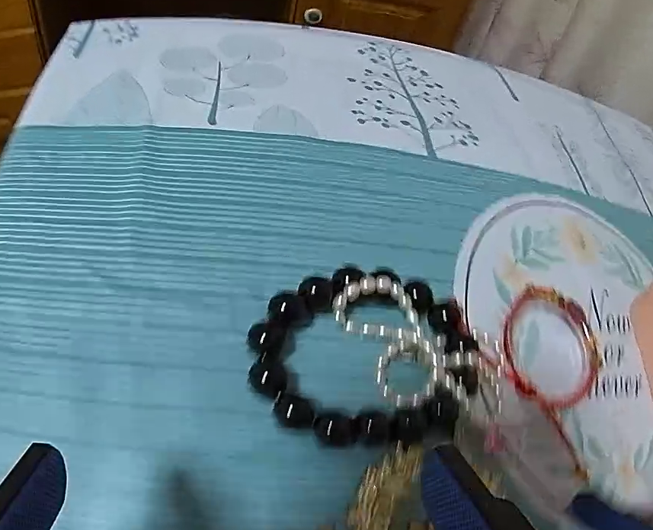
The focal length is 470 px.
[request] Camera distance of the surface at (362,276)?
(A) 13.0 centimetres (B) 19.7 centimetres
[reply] B
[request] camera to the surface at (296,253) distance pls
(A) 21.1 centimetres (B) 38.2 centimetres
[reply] A
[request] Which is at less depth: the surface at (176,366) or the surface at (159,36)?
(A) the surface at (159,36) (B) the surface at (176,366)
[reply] B
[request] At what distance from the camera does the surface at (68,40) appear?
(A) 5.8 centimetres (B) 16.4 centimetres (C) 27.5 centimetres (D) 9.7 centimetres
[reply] C
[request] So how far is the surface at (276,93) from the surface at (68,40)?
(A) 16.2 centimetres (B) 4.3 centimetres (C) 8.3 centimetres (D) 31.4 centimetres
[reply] A
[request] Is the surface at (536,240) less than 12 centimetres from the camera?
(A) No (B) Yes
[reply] A
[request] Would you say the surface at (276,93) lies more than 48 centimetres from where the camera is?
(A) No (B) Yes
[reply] A
